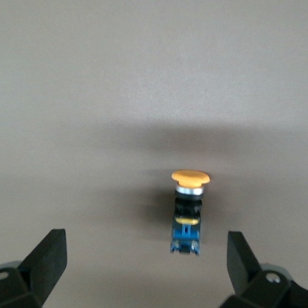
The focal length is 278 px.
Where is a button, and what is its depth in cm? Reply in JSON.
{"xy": [188, 214], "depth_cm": 27.1}
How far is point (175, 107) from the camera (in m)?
0.298
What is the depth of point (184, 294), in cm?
31.7
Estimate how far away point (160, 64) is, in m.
0.295
